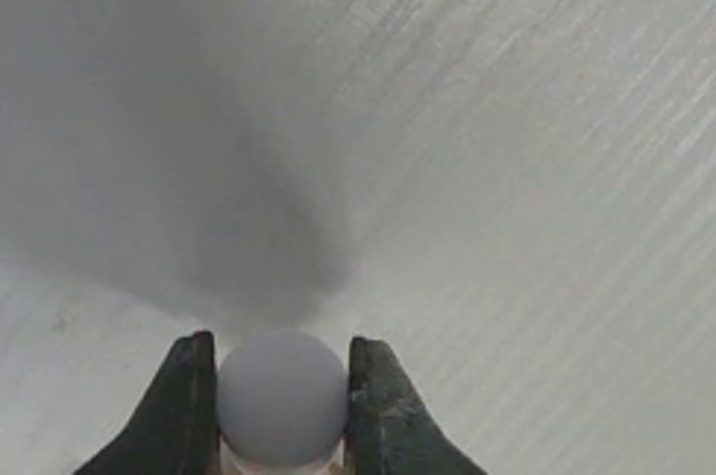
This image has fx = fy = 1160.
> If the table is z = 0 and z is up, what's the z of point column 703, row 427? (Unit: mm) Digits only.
0
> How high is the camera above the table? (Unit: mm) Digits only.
126
